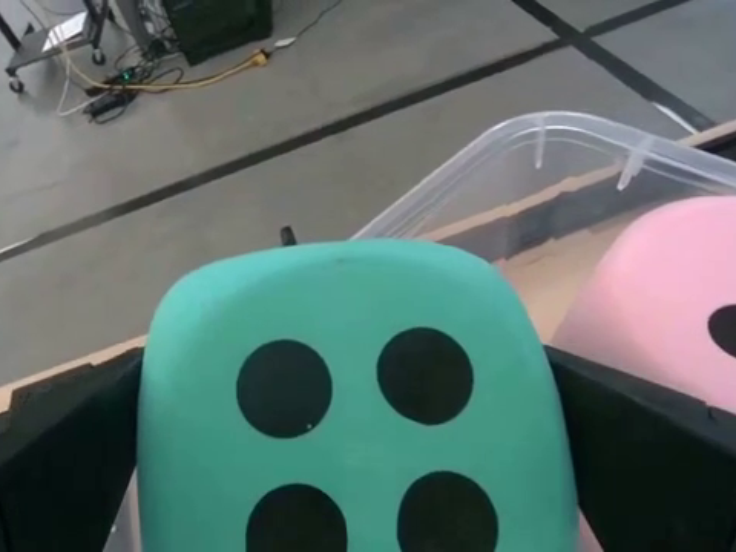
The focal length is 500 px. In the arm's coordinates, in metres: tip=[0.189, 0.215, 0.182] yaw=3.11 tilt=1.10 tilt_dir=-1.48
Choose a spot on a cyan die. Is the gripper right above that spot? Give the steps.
Cyan die: pixel (351, 400)
Where the gripper would land: (346, 367)
Gap right in the picture ≈ 0.003 m
Gap up in the picture ≈ -0.017 m
Picture right, in the arm's axes = (cos(yaw), sin(yaw)) = (cos(3.11), sin(3.11)) = (-1.000, 0.032)
Picture up, in the arm's axes = (-sin(yaw), cos(yaw)) = (-0.032, -1.000)
Move = gap right × picture right + gap up × picture up = 0.003 × (-1.000, 0.032) + (-0.017) × (-0.032, -1.000) = (-0.002, 0.017) m
Goal = tip + move = (0.189, 0.215) + (-0.002, 0.017) = (0.187, 0.232) m
Distance to move = √((-0.002)² + 0.017²) = 0.017 m
Lined up (within 0.02 m)? 0.017 < 0.02, so yes
